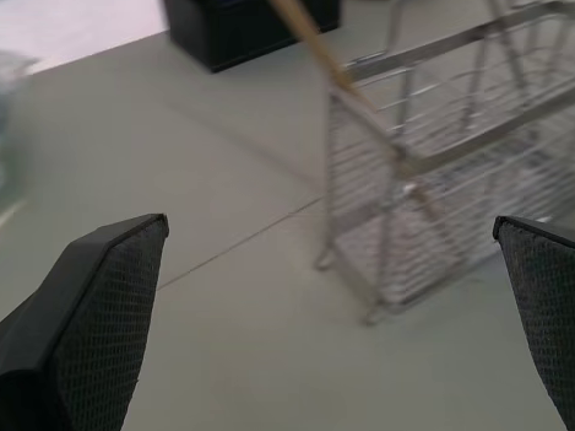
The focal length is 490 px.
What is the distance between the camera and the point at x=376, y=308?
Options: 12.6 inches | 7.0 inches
12.6 inches
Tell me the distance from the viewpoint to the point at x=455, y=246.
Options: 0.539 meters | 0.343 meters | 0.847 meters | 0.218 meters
0.343 meters
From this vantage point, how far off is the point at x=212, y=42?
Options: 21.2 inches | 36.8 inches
21.2 inches
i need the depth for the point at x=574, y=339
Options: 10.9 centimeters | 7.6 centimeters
7.6 centimeters
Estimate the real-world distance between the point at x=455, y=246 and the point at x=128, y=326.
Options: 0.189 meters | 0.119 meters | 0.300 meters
0.300 meters
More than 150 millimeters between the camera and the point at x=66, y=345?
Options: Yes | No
No
